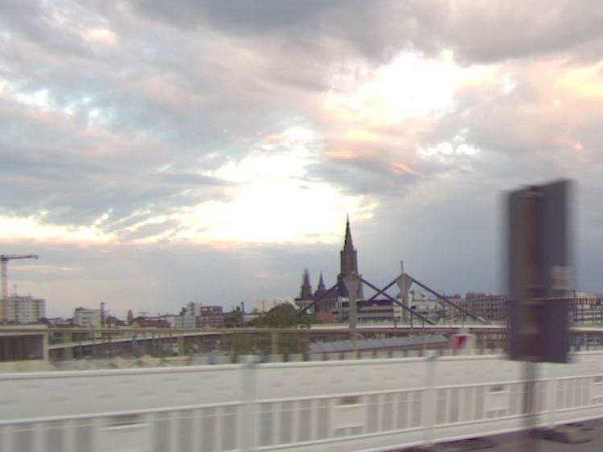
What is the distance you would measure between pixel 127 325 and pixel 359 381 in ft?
28.2

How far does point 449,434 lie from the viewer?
8.43 metres

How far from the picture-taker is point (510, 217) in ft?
14.5

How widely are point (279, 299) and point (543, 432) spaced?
56846 millimetres

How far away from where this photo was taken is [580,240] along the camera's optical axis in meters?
3.87

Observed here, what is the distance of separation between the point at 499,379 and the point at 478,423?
57cm

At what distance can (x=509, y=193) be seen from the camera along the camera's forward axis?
4424 mm

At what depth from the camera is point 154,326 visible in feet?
51.9

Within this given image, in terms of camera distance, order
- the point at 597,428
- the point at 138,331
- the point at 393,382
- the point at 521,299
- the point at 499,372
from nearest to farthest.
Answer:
the point at 521,299 → the point at 393,382 → the point at 499,372 → the point at 597,428 → the point at 138,331

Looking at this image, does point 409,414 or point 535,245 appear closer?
point 535,245

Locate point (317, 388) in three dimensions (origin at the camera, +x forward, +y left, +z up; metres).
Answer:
(7.44, -0.15, -1.45)

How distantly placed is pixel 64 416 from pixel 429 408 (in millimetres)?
3727

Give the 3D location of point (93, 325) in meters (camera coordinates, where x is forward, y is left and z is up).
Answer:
(15.26, 3.61, -1.74)

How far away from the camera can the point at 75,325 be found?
15.1 meters

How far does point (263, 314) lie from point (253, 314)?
32.5 inches

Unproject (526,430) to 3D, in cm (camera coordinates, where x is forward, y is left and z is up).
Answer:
(984, -287, -253)

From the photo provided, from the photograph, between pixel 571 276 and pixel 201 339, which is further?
pixel 201 339

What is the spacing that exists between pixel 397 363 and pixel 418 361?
0.96 ft

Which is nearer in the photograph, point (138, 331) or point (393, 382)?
point (393, 382)

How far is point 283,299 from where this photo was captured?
65.9 meters

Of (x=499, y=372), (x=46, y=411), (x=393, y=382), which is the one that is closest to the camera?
(x=46, y=411)

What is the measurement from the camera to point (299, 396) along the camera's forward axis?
288 inches

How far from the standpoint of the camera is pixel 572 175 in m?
3.98
